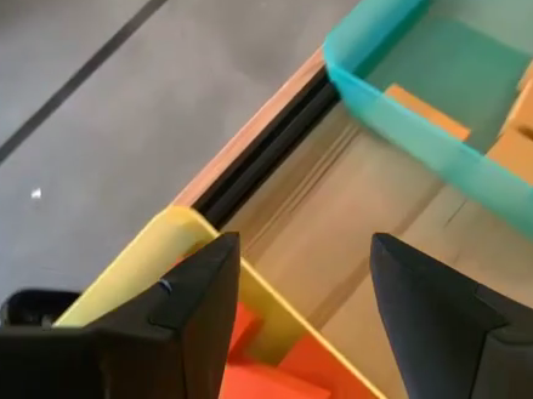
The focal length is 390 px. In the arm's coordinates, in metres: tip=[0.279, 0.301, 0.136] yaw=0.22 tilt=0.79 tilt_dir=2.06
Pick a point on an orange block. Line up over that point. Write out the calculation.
Orange block: pixel (310, 363)
Going straight down, the gripper lands at: (355, 306)
Gap right in the picture: about -0.025 m
Gap up in the picture: about -0.031 m
Picture right, in the arm's axes = (cos(yaw), sin(yaw)) = (cos(0.22), sin(0.22)) = (0.976, 0.218)
Picture up, in the arm's axes = (-sin(yaw), cos(yaw)) = (-0.218, 0.976)
Move = gap right * picture right + gap up * picture up = -0.025 * (0.976, 0.218) + (-0.031) * (-0.218, 0.976) = (-0.018, -0.036) m
Target = tip + move = (0.279, 0.301) + (-0.018, -0.036) = (0.261, 0.265) m
Distance to move = sqrt((-0.018)^2 + (-0.036)^2) = 0.040 m
Lined up before moving (within 0.02 m)? 0.040 >= 0.02, so no
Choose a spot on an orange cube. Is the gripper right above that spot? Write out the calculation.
Orange cube: pixel (528, 160)
Going straight down, the gripper lands at: (355, 306)
Gap right in the picture: about 0.103 m
Gap up in the picture: about 0.071 m
Picture right, in the arm's axes = (cos(yaw), sin(yaw)) = (cos(0.22), sin(0.22)) = (0.976, 0.218)
Picture up, in the arm's axes = (-sin(yaw), cos(yaw)) = (-0.218, 0.976)
Move = gap right * picture right + gap up * picture up = 0.103 * (0.976, 0.218) + 0.071 * (-0.218, 0.976) = (0.085, 0.092) m
Target = tip + move = (0.279, 0.301) + (0.085, 0.092) = (0.364, 0.393) m
Distance to move = sqrt(0.085^2 + 0.092^2) = 0.125 m
Lined up (within 0.02 m)? 0.125 >= 0.02, so no
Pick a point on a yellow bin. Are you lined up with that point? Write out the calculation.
Yellow bin: pixel (177, 231)
Going straight down, the gripper lands at: (355, 306)
Gap right in the picture: about -0.100 m
Gap up in the picture: about 0.043 m
Picture right, in the arm's axes = (cos(yaw), sin(yaw)) = (cos(0.22), sin(0.22)) = (0.976, 0.218)
Picture up, in the arm's axes = (-sin(yaw), cos(yaw)) = (-0.218, 0.976)
Move = gap right * picture right + gap up * picture up = -0.100 * (0.976, 0.218) + 0.043 * (-0.218, 0.976) = (-0.107, 0.020) m
Target = tip + move = (0.279, 0.301) + (-0.107, 0.020) = (0.172, 0.321) m
Distance to move = sqrt((-0.107)^2 + 0.020^2) = 0.109 m
Lined up (within 0.02 m)? 0.109 >= 0.02, so no
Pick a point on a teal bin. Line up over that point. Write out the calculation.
Teal bin: pixel (447, 29)
Going straight down, the gripper lands at: (355, 306)
Gap right in the picture: about 0.083 m
Gap up in the picture: about 0.194 m
Picture right, in the arm's axes = (cos(yaw), sin(yaw)) = (cos(0.22), sin(0.22)) = (0.976, 0.218)
Picture up, in the arm's axes = (-sin(yaw), cos(yaw)) = (-0.218, 0.976)
Move = gap right * picture right + gap up * picture up = 0.083 * (0.976, 0.218) + 0.194 * (-0.218, 0.976) = (0.039, 0.207) m
Target = tip + move = (0.279, 0.301) + (0.039, 0.207) = (0.318, 0.508) m
Distance to move = sqrt(0.039^2 + 0.207^2) = 0.211 m
Lined up before moving (within 0.02 m)? 0.211 >= 0.02, so no
